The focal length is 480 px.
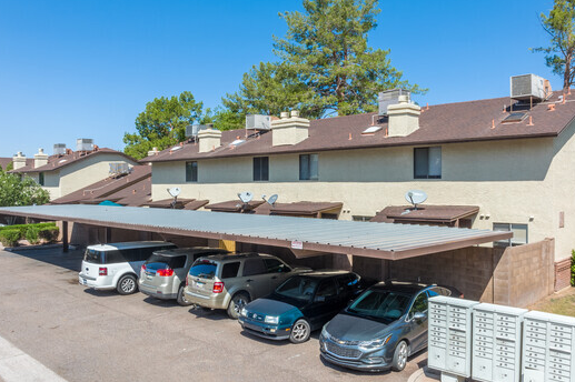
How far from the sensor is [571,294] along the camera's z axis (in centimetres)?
1630

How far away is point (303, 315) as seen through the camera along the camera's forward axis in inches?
485

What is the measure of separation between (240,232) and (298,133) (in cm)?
1309

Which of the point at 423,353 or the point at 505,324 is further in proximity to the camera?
the point at 423,353

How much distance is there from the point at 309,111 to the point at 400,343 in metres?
34.5

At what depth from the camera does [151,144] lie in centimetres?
6135

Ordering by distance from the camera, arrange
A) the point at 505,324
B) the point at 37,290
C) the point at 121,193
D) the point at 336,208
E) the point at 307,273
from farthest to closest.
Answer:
the point at 121,193 → the point at 336,208 → the point at 37,290 → the point at 307,273 → the point at 505,324

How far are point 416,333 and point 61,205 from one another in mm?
27944

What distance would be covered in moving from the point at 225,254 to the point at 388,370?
8130 millimetres

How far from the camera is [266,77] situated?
49739mm

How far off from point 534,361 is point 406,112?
575 inches

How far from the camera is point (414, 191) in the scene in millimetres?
18633

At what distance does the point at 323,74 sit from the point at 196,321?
3308cm

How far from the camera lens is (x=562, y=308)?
1459 centimetres

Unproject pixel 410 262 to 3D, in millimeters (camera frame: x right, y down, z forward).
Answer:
(4310, 2500, 16444)

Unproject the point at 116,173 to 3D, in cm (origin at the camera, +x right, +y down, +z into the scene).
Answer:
(-1621, -165, 4597)

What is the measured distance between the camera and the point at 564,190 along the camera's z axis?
1740cm

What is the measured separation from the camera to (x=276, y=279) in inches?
617

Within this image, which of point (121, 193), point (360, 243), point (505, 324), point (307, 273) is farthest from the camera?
point (121, 193)

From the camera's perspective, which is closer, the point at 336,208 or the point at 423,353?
the point at 423,353

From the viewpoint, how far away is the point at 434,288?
11741 millimetres

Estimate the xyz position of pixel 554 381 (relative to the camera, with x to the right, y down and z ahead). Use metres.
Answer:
(4.47, 3.19, 7.80)

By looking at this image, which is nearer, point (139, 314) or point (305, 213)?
point (139, 314)
